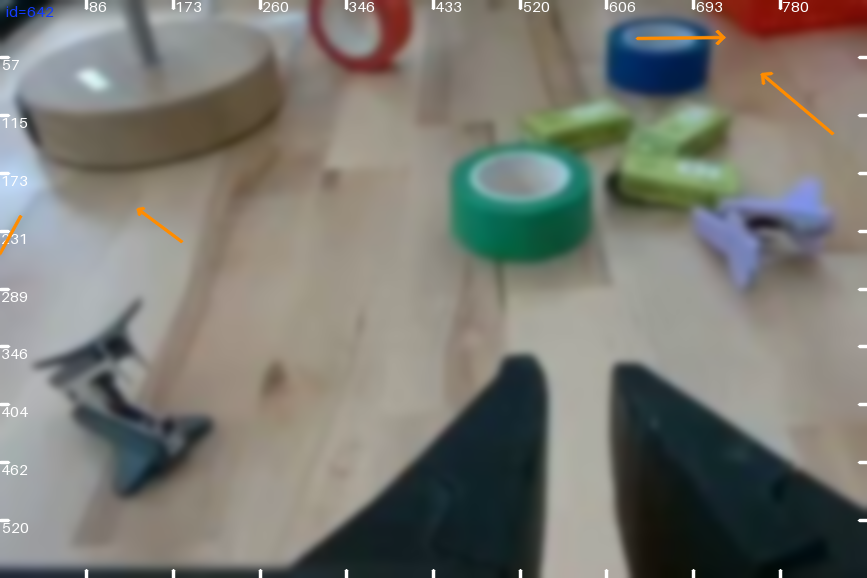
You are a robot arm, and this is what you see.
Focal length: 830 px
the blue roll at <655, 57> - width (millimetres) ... 64
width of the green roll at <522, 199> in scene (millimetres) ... 67
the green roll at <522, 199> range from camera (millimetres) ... 388
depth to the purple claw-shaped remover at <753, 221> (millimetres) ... 390
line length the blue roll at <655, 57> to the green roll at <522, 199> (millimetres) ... 183
